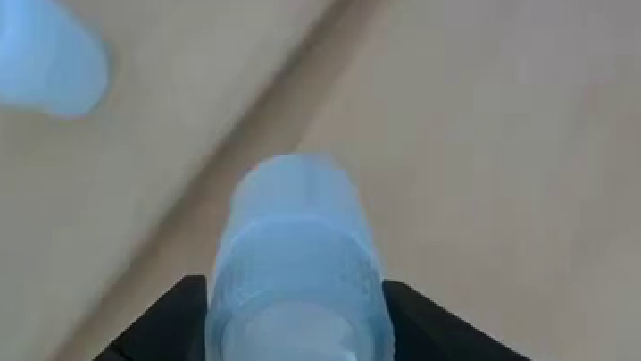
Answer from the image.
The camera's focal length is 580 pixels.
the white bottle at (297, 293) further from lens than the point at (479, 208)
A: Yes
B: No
B
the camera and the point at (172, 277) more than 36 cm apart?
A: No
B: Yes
A
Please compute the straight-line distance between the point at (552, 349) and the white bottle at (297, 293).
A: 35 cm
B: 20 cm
B
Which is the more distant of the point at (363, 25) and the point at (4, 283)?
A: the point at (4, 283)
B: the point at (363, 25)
B
